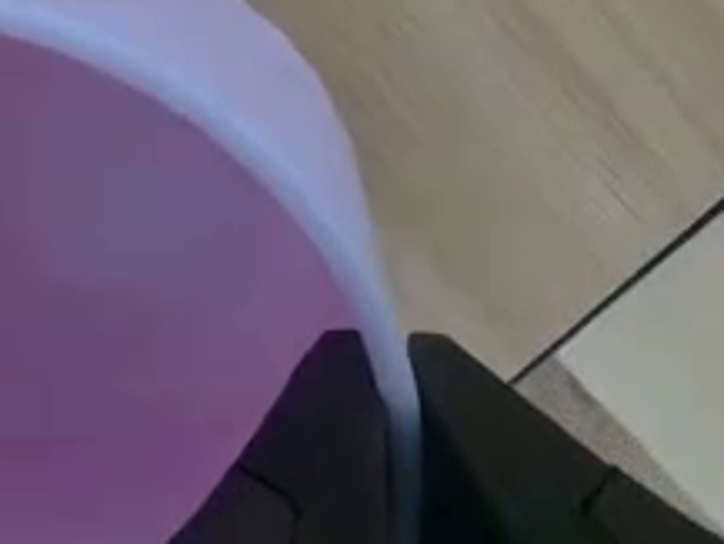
<question>Is distance camera to the point at (658, 8) smaller than 40 centimetres? Return a boolean.</question>
<answer>true</answer>
<question>Is distance camera to the point at (628, 208) smaller than 12 centimetres? Return a boolean.</question>
<answer>false</answer>
<question>Is distance camera to the point at (598, 468) smaller than 3.1 centimetres? Return a boolean.</question>
<answer>false</answer>
<question>Is distance camera to the point at (331, 432) smaller than 10 centimetres? Return a boolean.</question>
<answer>true</answer>
<question>Is distance camera to the point at (512, 225) smaller than 50 centimetres? Return a boolean.</question>
<answer>true</answer>
